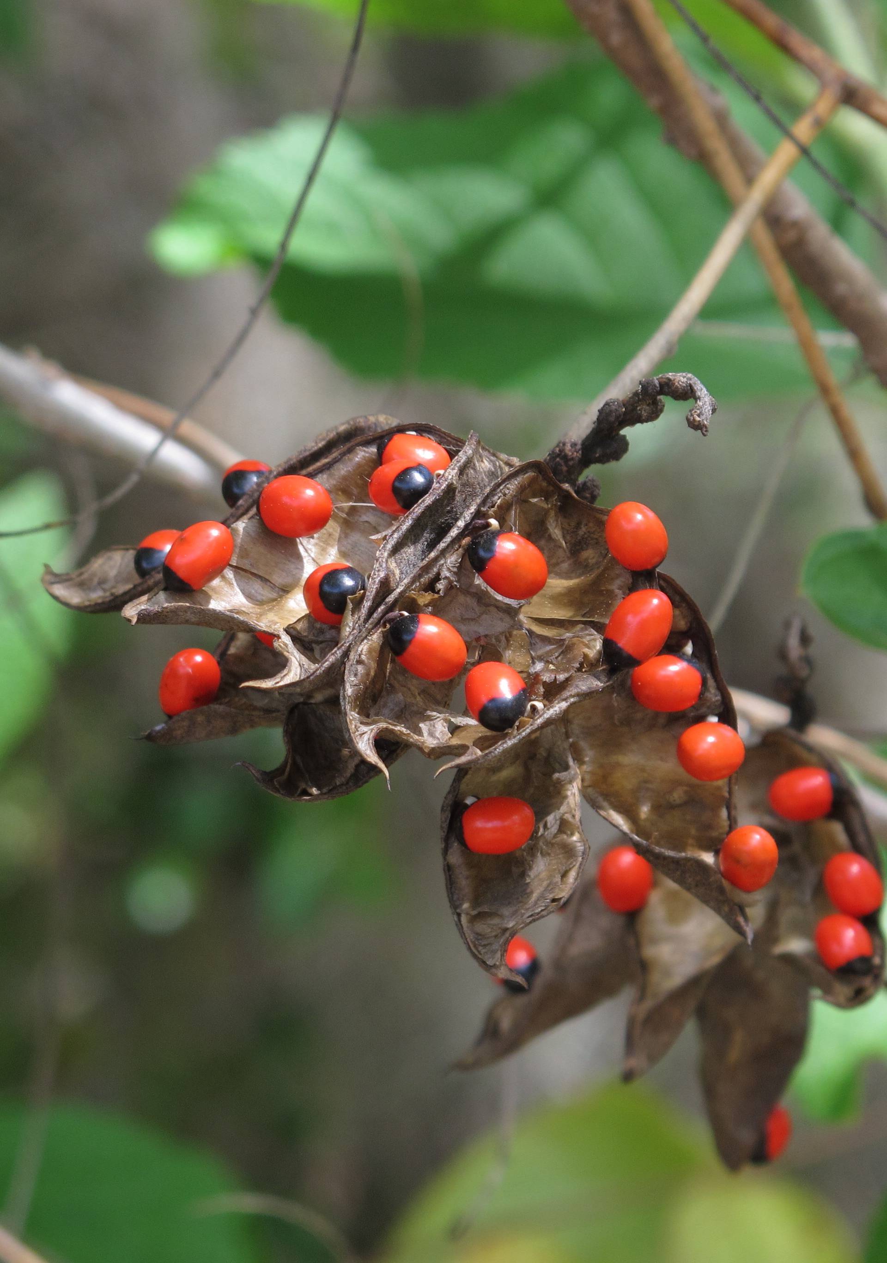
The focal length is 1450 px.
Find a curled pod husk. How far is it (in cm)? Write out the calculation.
Position in the image: (526, 868)
Edges: (480, 961), (551, 724)
Span in pixels = √((551 - 480)² + (961 - 724)²) = 247 px
Physical span ≈ 2.0 cm
Distance from the camera = focal length · physical span / span in pixels = 1450 · 2.0 / 247 = 11.7 cm
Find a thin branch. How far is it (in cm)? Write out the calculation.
Position in the image: (714, 261)
Edges: (580, 438), (835, 93)
Span in pixels = √((835 - 580)² + (438 - 93)²) = 429 px
Physical span ≈ 4.1 cm
Distance from the camera = focal length · physical span / span in pixels = 1450 · 4.1 / 429 = 13.9 cm
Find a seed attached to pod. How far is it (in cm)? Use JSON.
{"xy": [508, 563], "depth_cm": 11.5}
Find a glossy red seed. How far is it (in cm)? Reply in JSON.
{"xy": [638, 627], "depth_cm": 11.5}
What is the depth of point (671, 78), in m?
0.161
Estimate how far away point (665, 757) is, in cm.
12.6
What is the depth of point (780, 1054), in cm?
15.7
